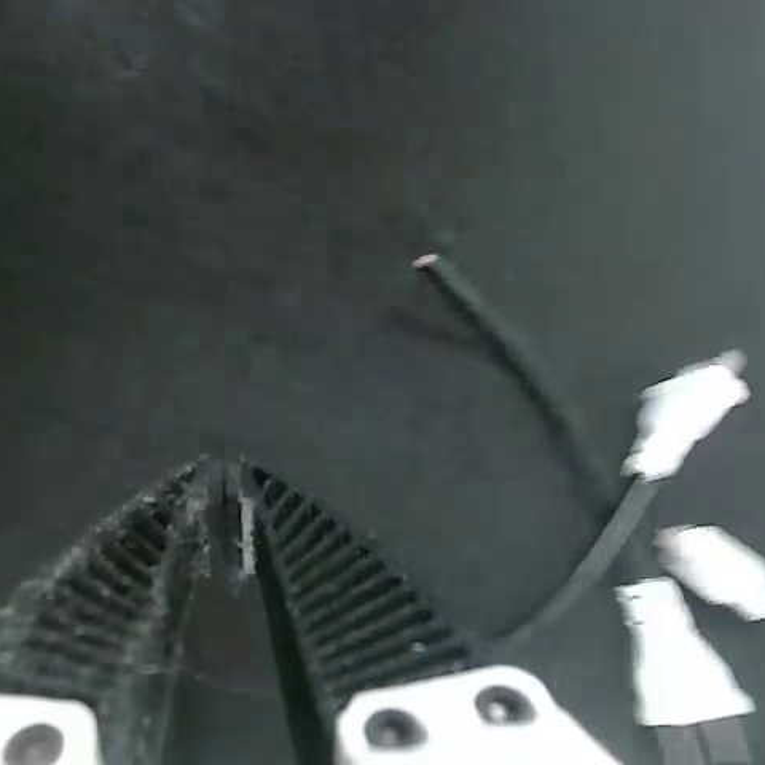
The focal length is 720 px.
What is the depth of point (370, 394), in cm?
18.8
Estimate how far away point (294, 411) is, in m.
0.177
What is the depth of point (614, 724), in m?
0.216
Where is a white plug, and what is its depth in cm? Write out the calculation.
Location: (686, 686)
Edges: (668, 578), (697, 722)
Apparent size = √((697 − 668)² + (722 − 578)²) = 147 px
True size ≈ 4.6 cm
Depth = focal length × true size / apparent size = 720 × 4.6 / 147 = 22.5 cm
